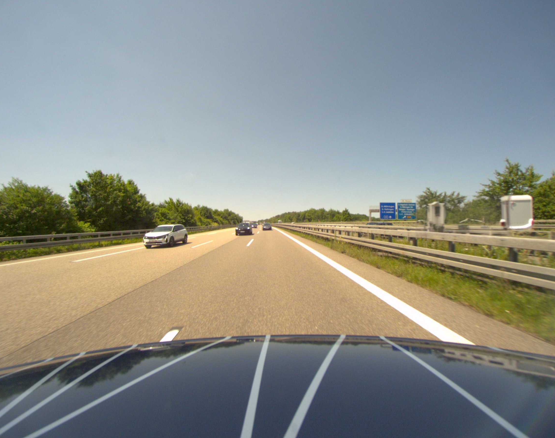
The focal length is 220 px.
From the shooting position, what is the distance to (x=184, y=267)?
28.2 ft

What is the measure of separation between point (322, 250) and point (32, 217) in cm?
1951

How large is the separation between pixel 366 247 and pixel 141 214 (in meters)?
26.7

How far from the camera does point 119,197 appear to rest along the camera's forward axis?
23.7m

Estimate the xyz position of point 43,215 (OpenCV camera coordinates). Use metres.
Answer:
(-16.53, -0.26, 14.90)

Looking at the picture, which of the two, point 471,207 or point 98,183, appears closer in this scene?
point 471,207

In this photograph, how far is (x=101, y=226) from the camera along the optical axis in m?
21.5

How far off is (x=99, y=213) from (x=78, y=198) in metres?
2.16

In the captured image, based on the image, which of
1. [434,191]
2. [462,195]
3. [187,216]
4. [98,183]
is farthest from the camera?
[187,216]

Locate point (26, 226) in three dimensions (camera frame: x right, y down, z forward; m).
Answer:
(-16.30, 0.47, 13.61)

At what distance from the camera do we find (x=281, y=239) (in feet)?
65.7

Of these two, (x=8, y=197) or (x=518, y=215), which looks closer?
(x=518, y=215)

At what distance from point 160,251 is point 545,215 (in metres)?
20.6

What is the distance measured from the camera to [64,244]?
1406 cm

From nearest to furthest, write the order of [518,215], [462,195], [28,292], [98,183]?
[28,292]
[518,215]
[98,183]
[462,195]

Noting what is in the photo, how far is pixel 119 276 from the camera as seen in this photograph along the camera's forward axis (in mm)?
7277

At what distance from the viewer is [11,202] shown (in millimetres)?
13775

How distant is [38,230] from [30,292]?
13845mm

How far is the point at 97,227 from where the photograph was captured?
816 inches

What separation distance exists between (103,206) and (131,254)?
42.9 feet

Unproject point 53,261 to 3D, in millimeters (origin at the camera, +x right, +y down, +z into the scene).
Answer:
(-11618, 2212, 10893)

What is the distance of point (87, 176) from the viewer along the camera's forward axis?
22.1m

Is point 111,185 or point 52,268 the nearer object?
point 52,268
